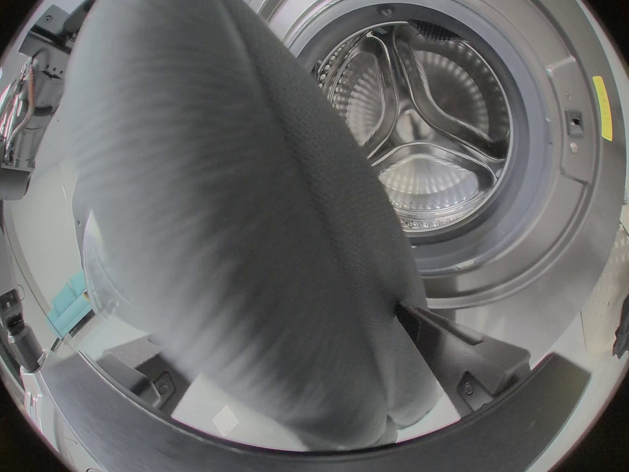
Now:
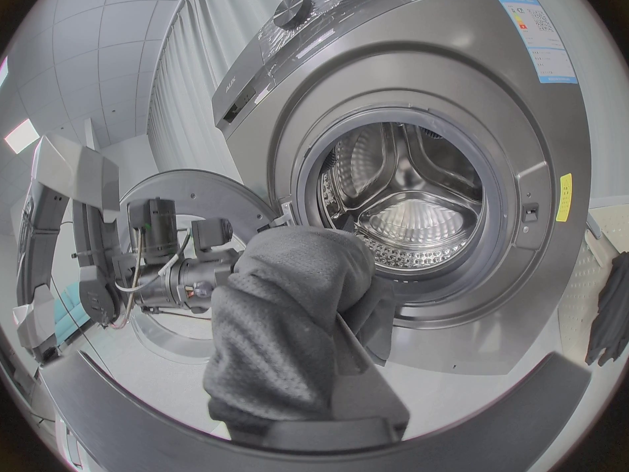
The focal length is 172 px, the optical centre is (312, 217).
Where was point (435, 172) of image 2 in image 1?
[443, 119]
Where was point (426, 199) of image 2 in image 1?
[434, 154]
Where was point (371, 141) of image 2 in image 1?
[368, 88]
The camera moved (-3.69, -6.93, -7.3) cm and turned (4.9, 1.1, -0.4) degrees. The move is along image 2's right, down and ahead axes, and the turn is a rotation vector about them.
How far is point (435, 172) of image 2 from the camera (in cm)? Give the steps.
Same point in image 1: (443, 119)
Lens distortion: too large to triangulate
Estimated depth ≈ 39.0 cm
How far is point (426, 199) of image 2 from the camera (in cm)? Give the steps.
Same point in image 1: (434, 154)
Lens distortion: too large to triangulate
Estimated depth ≈ 44.2 cm
